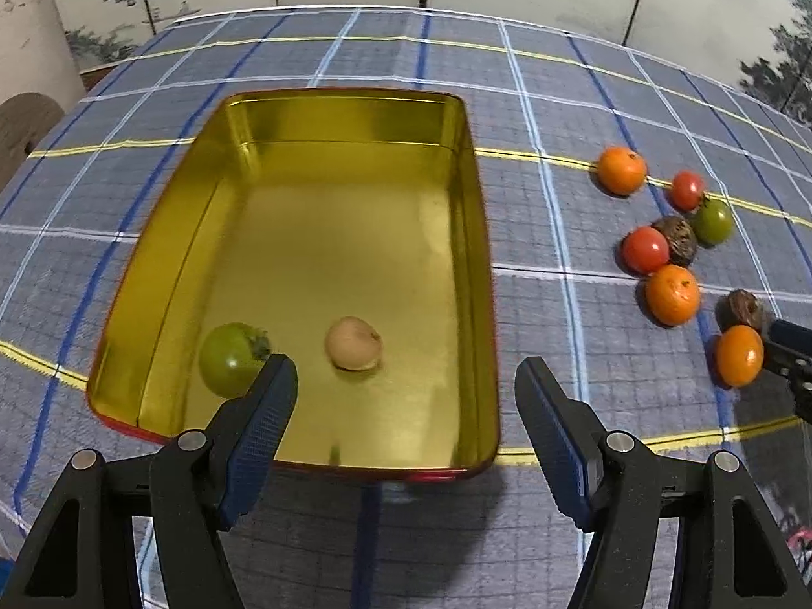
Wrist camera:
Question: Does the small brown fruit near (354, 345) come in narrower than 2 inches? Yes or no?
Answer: yes

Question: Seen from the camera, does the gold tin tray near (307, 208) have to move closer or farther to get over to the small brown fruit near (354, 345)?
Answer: closer

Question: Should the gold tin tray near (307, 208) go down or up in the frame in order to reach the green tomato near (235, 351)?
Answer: down

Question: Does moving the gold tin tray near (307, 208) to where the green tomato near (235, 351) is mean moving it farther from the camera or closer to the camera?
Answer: closer

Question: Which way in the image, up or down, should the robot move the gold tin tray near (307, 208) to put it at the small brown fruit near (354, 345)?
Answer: down

